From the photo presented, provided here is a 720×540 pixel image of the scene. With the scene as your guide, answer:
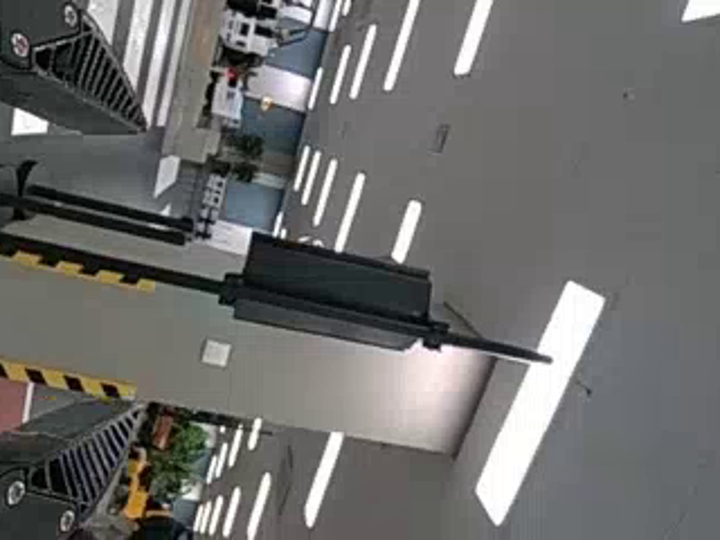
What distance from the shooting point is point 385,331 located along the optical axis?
1777mm

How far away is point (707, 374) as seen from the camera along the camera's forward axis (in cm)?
169.4

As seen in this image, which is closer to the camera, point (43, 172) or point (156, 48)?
point (43, 172)

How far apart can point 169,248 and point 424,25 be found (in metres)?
4.334

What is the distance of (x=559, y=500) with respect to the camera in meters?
2.152

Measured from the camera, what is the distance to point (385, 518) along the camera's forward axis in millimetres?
3624

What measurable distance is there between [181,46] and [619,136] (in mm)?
4808

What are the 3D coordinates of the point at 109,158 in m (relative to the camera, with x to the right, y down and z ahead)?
(-1.971, -0.876, 3.649)

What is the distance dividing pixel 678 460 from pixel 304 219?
807.3 centimetres

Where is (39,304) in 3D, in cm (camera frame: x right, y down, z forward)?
(-149.3, 16.4, 213.6)

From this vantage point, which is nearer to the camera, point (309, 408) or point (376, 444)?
point (309, 408)

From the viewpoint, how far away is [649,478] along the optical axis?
5.908 feet

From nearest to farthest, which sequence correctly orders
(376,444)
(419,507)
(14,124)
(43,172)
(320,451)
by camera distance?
(14,124), (43,172), (419,507), (376,444), (320,451)

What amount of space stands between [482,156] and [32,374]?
3.048 meters

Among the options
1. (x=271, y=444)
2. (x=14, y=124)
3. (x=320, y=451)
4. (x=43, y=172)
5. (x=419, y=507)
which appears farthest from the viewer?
(x=271, y=444)

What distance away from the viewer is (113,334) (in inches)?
88.73

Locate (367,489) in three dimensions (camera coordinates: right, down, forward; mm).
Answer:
(55, 1826, 4062)

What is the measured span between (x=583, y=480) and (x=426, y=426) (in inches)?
35.95

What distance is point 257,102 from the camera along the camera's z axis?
9.572 metres

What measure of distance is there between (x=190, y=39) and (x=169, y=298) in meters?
4.716

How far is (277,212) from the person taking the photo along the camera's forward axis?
32.598ft

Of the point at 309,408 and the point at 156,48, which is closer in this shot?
the point at 309,408

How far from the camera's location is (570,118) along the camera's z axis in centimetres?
267.7
